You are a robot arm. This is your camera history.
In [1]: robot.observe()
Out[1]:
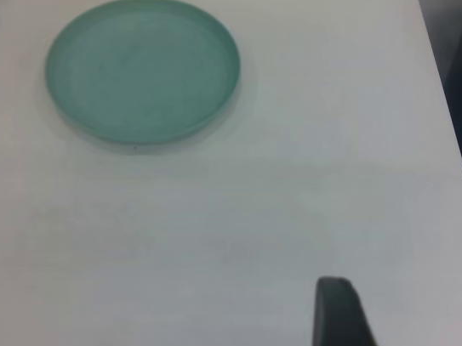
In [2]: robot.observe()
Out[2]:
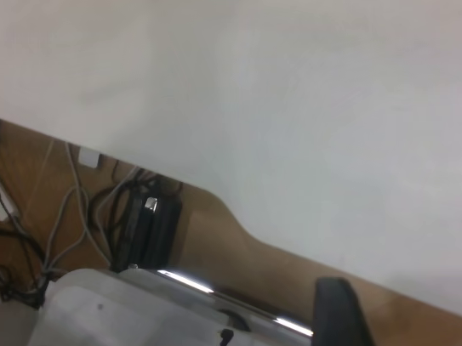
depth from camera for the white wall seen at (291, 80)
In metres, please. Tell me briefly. I'd estimate 0.435 m.
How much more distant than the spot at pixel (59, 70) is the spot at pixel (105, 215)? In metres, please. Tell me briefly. The gap is 1.063 m.
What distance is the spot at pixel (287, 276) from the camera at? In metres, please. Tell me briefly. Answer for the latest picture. Roughly 1.354 m.
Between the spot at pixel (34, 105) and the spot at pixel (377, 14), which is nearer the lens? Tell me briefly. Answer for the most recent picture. The spot at pixel (377, 14) is nearer the lens.
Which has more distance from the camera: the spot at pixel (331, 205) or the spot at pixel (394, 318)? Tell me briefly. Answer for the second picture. The spot at pixel (394, 318), I'd say.
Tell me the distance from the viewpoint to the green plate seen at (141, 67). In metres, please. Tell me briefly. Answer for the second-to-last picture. 0.558 m.
